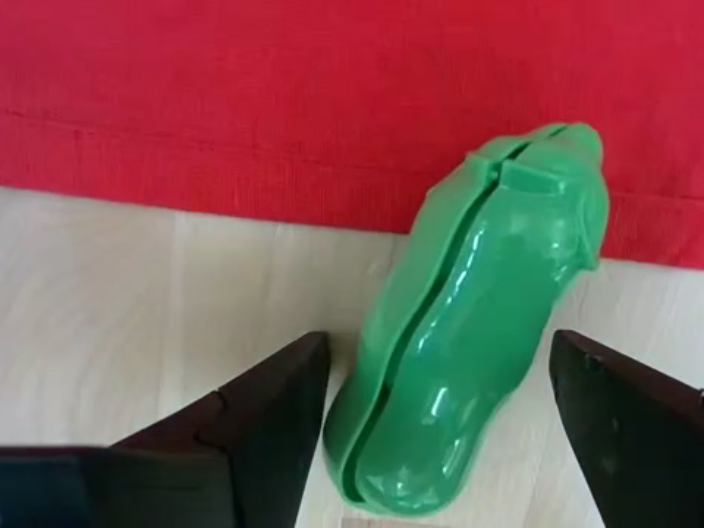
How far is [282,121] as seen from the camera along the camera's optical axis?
0.096m

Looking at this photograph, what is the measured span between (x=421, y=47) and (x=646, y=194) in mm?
58

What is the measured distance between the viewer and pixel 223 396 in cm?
7.3

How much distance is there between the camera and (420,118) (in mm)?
96

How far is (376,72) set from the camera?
9.4 cm

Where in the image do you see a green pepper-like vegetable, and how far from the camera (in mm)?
[474, 317], 79 mm

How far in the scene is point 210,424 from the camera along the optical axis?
0.065 meters

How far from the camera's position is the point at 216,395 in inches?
2.91

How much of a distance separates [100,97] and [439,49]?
66mm

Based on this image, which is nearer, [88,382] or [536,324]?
[536,324]

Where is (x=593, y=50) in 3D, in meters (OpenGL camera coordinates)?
(0.050, 0.044, -0.094)

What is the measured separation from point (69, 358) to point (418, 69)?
0.095 metres

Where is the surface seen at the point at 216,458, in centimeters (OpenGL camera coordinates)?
(-1.7, -2.4, -5.9)

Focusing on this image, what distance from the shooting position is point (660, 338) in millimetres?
109

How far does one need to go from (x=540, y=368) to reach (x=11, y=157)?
0.394ft

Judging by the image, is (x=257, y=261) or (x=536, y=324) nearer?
(x=536, y=324)

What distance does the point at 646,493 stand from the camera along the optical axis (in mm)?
65
